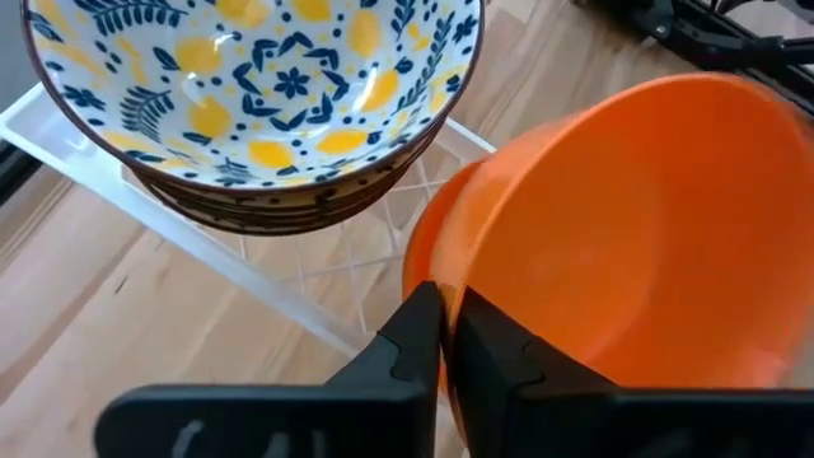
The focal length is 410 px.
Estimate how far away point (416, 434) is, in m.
0.037
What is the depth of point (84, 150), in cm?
19.4
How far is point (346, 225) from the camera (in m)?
0.362
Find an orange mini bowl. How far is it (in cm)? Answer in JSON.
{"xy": [626, 230], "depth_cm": 14.8}
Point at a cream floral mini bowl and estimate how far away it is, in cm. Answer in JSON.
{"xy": [244, 96], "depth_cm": 14.3}
